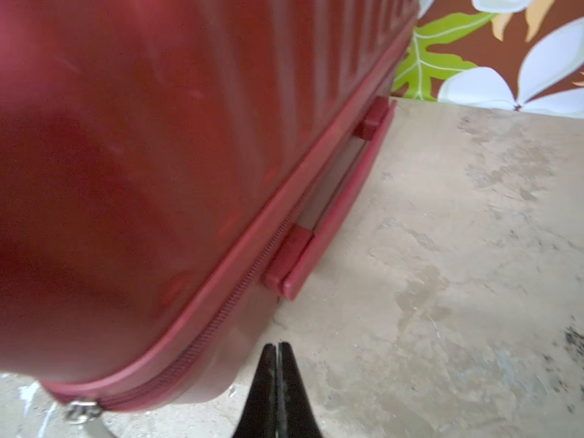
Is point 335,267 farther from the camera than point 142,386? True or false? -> true
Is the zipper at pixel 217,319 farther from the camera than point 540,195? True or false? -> false
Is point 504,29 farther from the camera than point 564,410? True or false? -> true
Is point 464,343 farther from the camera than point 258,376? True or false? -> true
